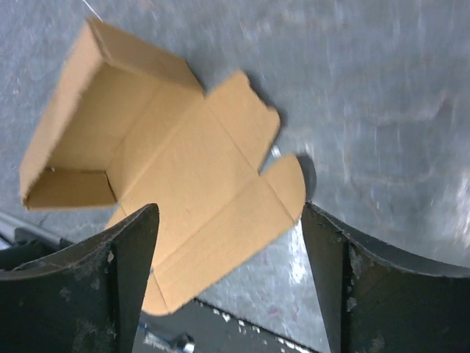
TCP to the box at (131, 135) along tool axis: 0.163 meters.
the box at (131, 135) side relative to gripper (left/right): Left.
